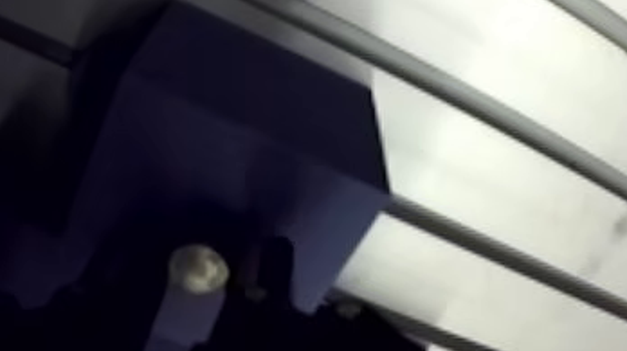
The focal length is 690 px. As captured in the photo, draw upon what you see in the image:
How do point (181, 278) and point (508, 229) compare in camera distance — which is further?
point (508, 229)

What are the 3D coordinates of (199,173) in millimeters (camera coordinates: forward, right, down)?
(174, -29, 0)

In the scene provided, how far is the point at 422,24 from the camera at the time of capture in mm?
225

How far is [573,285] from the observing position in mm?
288

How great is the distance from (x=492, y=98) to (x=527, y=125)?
2.2cm

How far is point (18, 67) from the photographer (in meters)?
0.233

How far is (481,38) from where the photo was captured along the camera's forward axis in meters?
0.227

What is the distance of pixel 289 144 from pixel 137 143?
0.038 m

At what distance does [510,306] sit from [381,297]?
0.057 m

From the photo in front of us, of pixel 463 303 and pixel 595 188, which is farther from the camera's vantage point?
pixel 463 303

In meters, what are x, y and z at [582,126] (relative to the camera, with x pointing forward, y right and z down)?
(0.242, 0.100, -0.018)

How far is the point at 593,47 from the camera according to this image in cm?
22.7

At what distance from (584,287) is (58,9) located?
244 millimetres

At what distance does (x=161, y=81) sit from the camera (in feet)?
0.549

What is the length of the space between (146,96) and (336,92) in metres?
0.071

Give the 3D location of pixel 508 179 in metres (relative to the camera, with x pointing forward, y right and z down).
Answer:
(0.254, 0.074, 0.001)

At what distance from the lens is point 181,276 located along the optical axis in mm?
179

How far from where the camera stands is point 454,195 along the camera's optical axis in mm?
258

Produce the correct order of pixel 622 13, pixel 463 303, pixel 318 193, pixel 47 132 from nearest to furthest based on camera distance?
pixel 318 193 → pixel 622 13 → pixel 47 132 → pixel 463 303

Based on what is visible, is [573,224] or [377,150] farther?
[573,224]

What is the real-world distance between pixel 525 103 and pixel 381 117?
52 mm

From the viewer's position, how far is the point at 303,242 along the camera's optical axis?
0.184m

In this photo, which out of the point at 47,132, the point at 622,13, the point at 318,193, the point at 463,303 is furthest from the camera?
the point at 463,303
